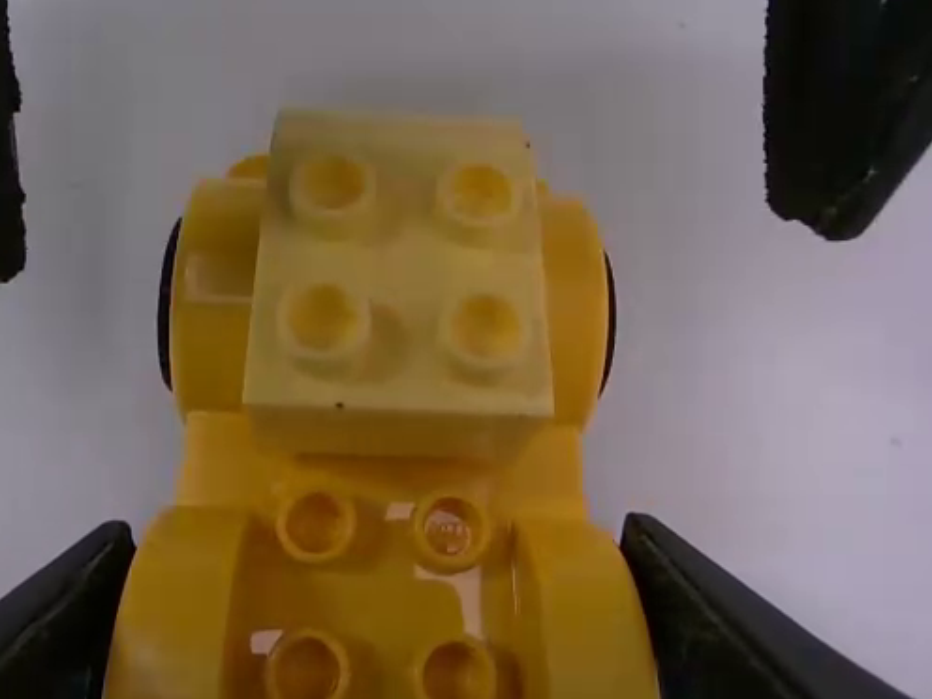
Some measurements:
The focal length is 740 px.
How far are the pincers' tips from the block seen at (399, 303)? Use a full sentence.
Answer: The block seen at (399, 303) sits 1.5 inches from the gripper's fingertips.
